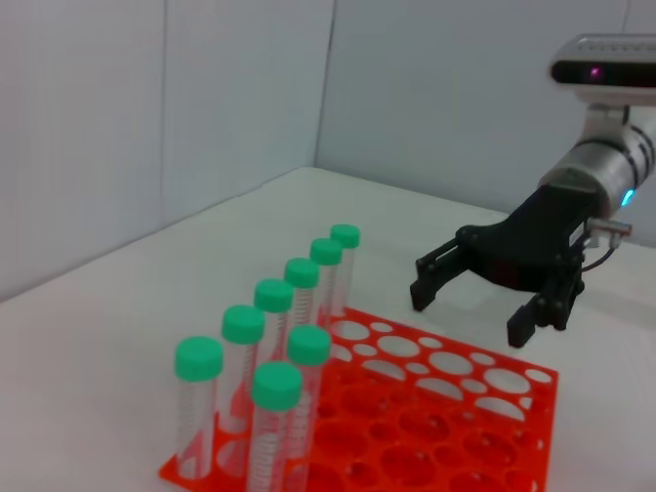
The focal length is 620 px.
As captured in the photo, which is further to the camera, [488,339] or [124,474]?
[488,339]

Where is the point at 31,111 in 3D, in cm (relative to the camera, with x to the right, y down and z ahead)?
(-22.3, -10.6, 48.6)

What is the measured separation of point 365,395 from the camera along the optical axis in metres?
0.37

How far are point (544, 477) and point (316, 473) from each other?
0.388 feet

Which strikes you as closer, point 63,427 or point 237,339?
point 237,339

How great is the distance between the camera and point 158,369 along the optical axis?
0.45 meters

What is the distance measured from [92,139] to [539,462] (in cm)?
43.9

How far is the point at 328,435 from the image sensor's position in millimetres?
339

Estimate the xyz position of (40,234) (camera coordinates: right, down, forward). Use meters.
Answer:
(-0.236, -0.012, 0.530)

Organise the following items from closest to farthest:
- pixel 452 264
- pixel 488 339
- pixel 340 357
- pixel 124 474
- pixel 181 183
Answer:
pixel 124 474 < pixel 340 357 < pixel 452 264 < pixel 488 339 < pixel 181 183

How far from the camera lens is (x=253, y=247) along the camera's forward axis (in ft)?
2.21

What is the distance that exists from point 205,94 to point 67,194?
20.8 cm

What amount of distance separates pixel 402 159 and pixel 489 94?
155mm

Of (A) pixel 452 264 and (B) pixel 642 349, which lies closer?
(A) pixel 452 264

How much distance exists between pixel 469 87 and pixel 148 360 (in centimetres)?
60.8

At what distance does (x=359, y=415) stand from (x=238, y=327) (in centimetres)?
10.1

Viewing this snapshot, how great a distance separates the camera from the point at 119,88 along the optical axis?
22.25 inches

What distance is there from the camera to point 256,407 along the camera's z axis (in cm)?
26.4

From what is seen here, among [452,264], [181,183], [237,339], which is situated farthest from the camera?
[181,183]

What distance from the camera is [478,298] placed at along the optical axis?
0.63 meters

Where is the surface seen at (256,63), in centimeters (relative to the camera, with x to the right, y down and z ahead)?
(-7.9, -22.7, 76.3)

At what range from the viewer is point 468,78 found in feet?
2.84

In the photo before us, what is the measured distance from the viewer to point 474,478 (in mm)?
327
